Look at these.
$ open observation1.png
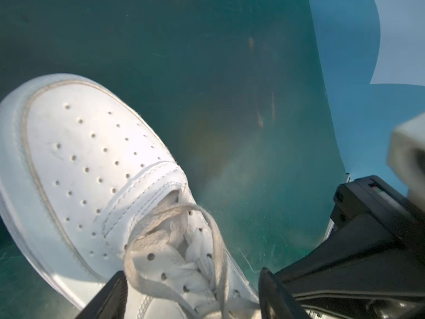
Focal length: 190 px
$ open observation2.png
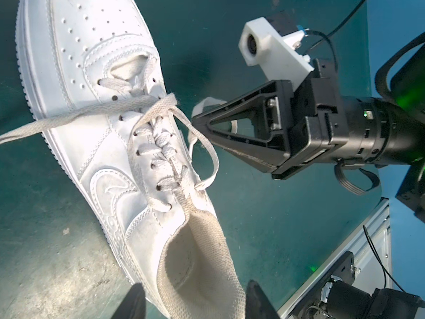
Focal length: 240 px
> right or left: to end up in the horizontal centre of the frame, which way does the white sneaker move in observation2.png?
right
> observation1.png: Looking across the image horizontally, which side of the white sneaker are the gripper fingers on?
right
